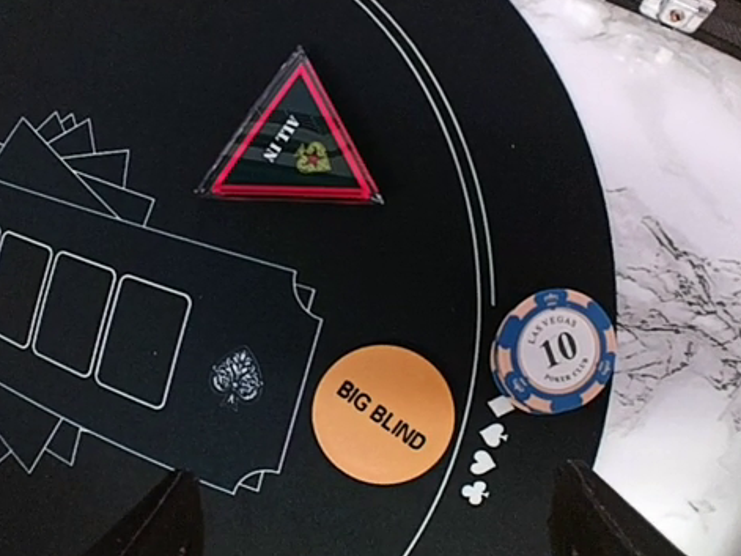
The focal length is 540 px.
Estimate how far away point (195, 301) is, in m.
0.194
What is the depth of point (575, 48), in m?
0.205
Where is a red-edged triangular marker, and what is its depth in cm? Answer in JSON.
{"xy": [293, 151], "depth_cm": 19.7}
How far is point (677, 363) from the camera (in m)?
0.177
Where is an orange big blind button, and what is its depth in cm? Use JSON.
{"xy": [383, 407], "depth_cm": 17.9}
